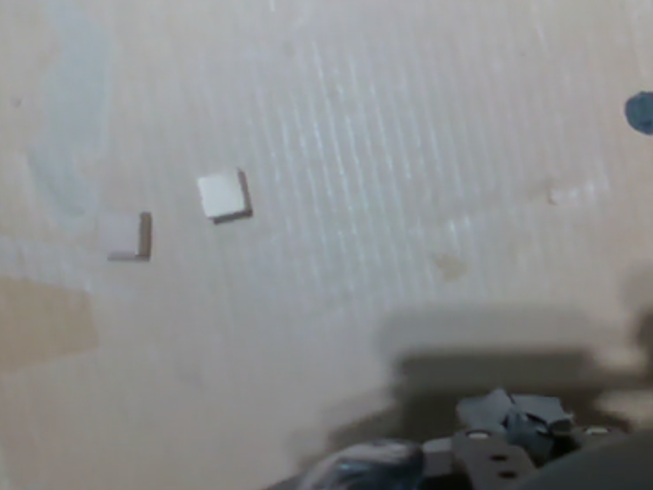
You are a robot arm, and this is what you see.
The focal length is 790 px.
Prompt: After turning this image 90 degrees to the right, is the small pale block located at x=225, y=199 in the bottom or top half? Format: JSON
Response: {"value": "top"}

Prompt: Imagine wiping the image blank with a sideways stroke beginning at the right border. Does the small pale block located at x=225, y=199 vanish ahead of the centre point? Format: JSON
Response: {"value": "no"}

